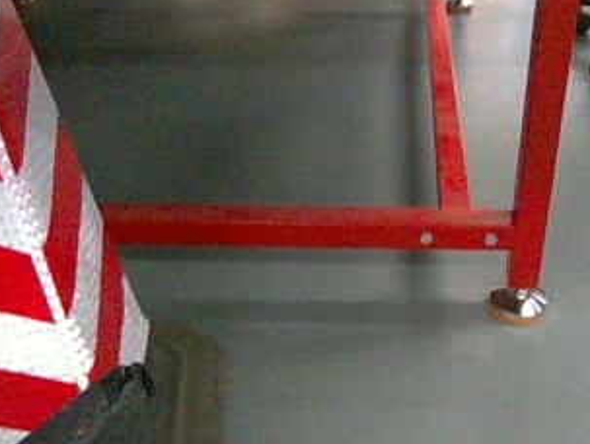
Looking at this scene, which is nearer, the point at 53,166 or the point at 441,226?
the point at 53,166

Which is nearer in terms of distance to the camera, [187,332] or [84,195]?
[84,195]

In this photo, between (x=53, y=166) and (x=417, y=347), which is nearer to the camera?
(x=53, y=166)

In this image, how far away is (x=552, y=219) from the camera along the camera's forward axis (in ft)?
4.035

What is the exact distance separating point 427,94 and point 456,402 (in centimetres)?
92.0

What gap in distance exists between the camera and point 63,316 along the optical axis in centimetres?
70.0

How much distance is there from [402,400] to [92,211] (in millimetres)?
413

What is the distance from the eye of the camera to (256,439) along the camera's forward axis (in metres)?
0.891

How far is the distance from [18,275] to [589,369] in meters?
0.662

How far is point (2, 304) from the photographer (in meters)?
0.685

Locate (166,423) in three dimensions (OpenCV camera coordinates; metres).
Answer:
(-0.138, 0.220, 0.875)

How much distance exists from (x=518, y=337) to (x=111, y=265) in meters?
0.517

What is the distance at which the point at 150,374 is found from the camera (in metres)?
0.924

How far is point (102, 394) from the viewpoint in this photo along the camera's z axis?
0.097 meters

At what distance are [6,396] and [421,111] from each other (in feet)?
3.576

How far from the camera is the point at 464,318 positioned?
103.9 centimetres

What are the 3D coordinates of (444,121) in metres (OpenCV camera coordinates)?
(0.240, -0.161, 1.235)

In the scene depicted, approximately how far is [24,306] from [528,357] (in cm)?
60.1

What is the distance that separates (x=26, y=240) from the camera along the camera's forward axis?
66.5 cm

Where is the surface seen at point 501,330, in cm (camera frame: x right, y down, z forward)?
(27.3, 14.4, 101.5)

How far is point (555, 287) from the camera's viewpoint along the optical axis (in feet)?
3.541
